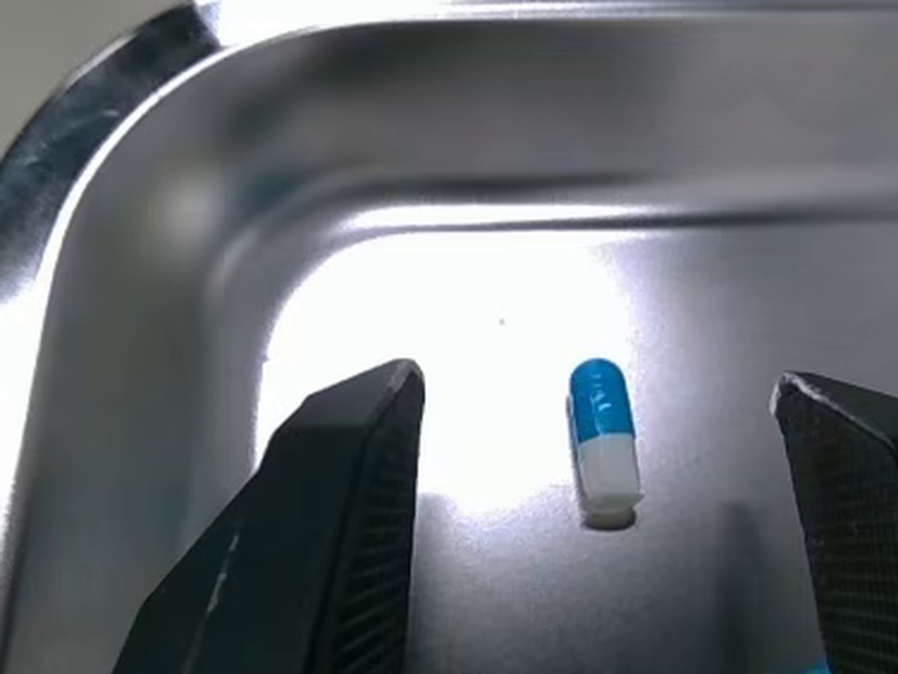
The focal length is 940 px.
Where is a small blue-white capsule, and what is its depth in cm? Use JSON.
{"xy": [595, 390], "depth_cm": 12.4}
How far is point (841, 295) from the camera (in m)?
0.139
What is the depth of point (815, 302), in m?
0.138
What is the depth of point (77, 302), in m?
0.110
